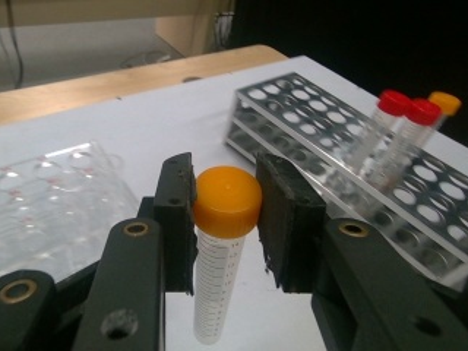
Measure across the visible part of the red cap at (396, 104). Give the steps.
Actual span ≈ 2.1 cm
Edges: (380, 96), (408, 110)
Span in the image = √((408 − 380)² + (110 − 96)²) = 31 px
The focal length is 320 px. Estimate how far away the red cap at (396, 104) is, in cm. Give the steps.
Distance = focal length × actual span ÷ span in the image = 320 × 2.1 ÷ 31 = 21.7 cm
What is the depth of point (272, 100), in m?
0.329
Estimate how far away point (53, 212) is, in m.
0.196
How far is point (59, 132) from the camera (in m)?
0.356
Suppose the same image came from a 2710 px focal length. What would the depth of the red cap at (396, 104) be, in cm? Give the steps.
Distance = focal length × actual span ÷ span in the image = 2710 × 2.1 ÷ 31 = 183.6 cm
